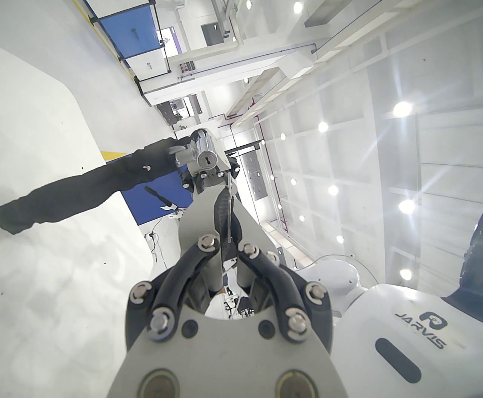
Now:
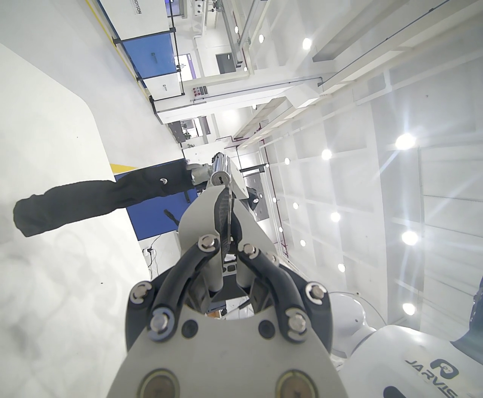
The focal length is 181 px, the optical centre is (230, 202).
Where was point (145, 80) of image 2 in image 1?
[127, 60]
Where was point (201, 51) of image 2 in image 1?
[185, 23]
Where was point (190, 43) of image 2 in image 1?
[172, 15]
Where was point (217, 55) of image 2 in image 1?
[202, 26]
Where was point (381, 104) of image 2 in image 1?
[378, 70]
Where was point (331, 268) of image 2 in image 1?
[329, 240]
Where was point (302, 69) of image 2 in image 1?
[294, 36]
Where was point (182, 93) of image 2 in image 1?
[169, 71]
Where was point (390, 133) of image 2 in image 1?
[387, 101]
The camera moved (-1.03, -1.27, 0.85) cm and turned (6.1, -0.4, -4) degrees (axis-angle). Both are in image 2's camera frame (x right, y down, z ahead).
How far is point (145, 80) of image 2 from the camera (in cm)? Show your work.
In image 1: (127, 60)
Lens distortion: too large to triangulate
Depth by eye ~ 385.1 cm
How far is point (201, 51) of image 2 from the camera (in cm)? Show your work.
In image 1: (185, 23)
Lens distortion: too large to triangulate
Depth by eye ~ 515.9 cm
